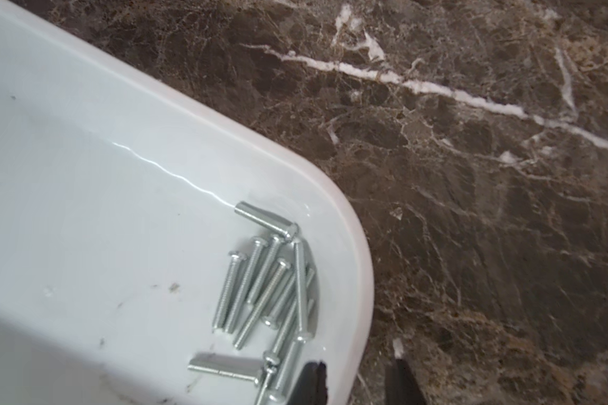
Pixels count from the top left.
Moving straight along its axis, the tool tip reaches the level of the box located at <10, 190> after 4.0 in.
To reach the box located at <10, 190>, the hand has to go left.
